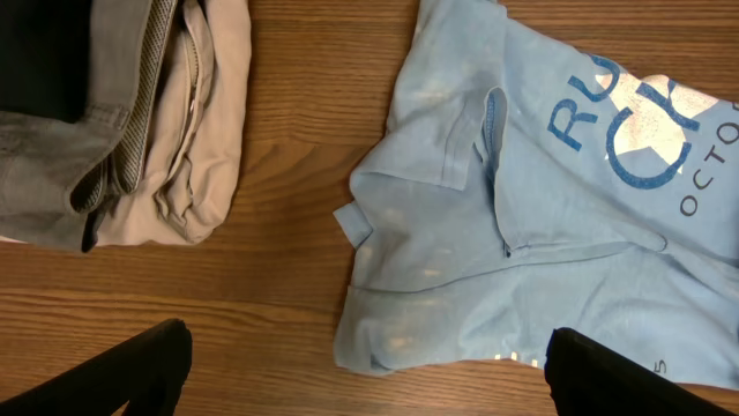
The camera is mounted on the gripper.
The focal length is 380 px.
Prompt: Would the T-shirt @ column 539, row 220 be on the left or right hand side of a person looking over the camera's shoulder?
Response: right

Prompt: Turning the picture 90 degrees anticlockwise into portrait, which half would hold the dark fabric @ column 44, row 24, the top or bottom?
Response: bottom

